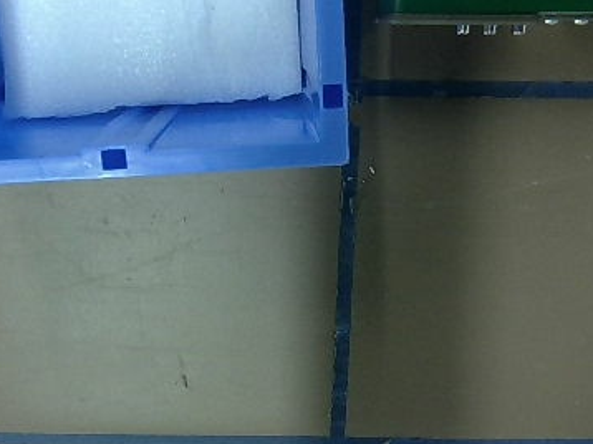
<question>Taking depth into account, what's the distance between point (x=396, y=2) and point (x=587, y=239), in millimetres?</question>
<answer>Just about 212 millimetres.</answer>
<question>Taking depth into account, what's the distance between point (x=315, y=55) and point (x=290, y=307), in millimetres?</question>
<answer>Just about 209 millimetres.</answer>
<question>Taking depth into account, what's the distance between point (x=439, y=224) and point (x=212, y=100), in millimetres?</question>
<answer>Just about 165 millimetres.</answer>
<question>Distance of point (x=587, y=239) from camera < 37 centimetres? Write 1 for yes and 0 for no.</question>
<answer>0</answer>
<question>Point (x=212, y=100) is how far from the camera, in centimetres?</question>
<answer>I'd estimate 42.6 centimetres.</answer>
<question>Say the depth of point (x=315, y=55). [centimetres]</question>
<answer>Around 33.1 centimetres.</answer>
